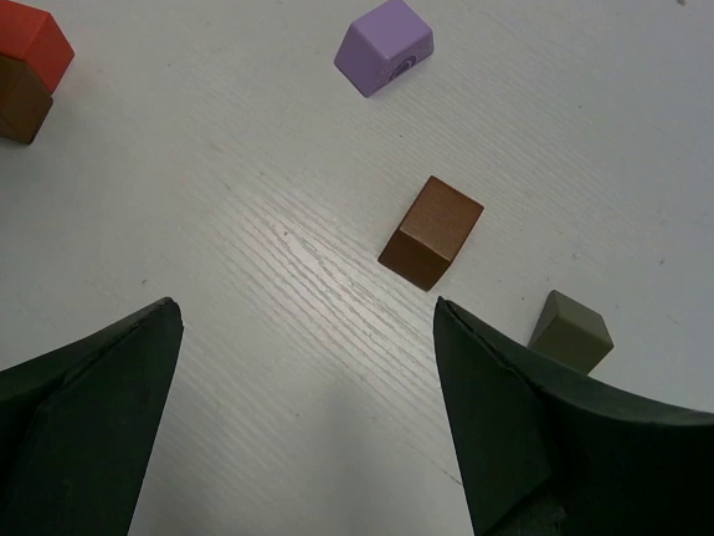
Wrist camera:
Input: Which direction, left or right, in the image should the red block @ (26, 35) be carried to place it onto the green block @ (570, 333)?
Output: Right
Input: In Hebrew reading order, which of the brown block @ (435, 228) or the red block @ (26, 35) would be read first?
Output: The brown block
Input: With x counting up from the image's left edge, would assigning the brown block @ (435, 228)'s x to the green block @ (570, 333) by mistake give an x that is too small or too large?
Output: Too small
